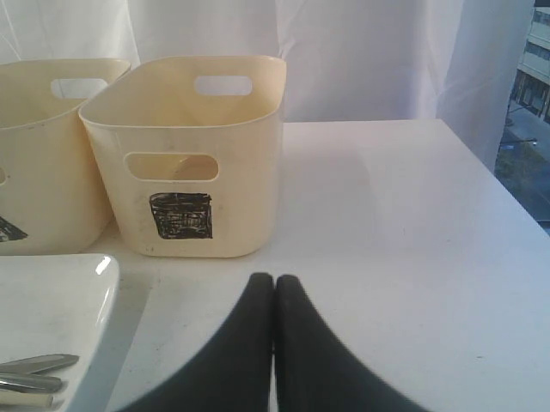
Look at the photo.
Comparing how far the spot at pixel x=184, y=51 and the spot at pixel x=31, y=73 are from the camera, the farther is the spot at pixel x=184, y=51.
As far as I can tell, the spot at pixel x=544, y=349 is 32.4 centimetres from the camera.
Of the spot at pixel x=523, y=384 and the spot at pixel x=463, y=53, the one in front from the camera's view is the spot at pixel x=523, y=384.
